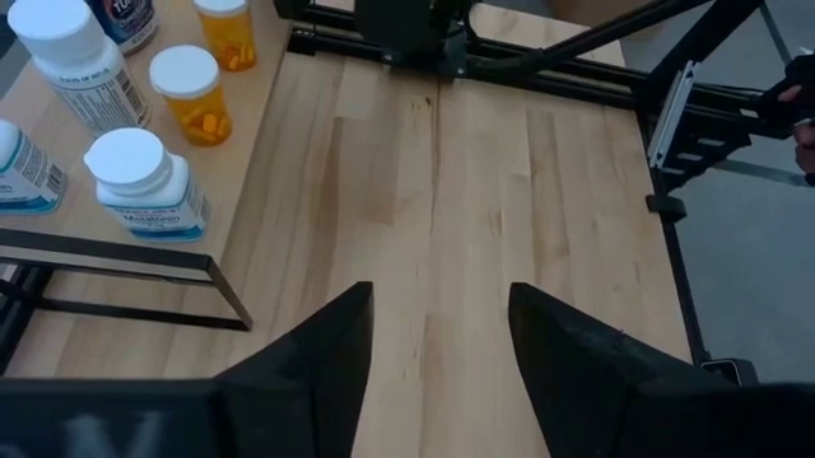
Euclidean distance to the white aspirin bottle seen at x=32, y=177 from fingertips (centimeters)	30.4
